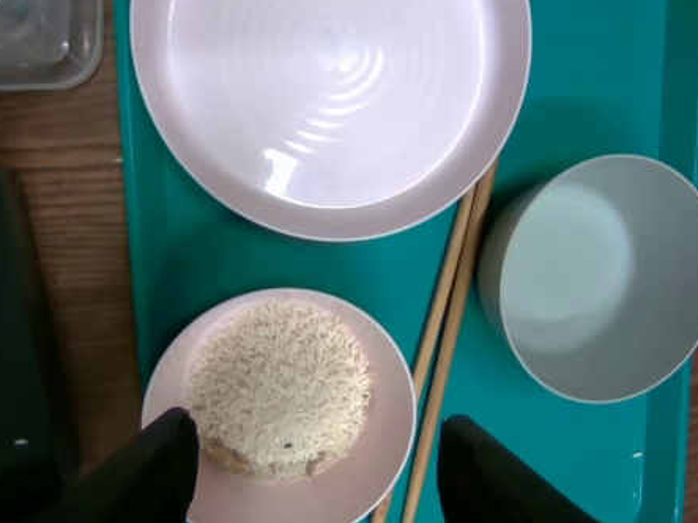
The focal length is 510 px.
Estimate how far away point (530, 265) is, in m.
0.280
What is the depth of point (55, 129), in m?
0.238
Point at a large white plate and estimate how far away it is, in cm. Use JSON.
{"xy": [334, 79], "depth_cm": 25.0}
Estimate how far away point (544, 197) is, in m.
0.275
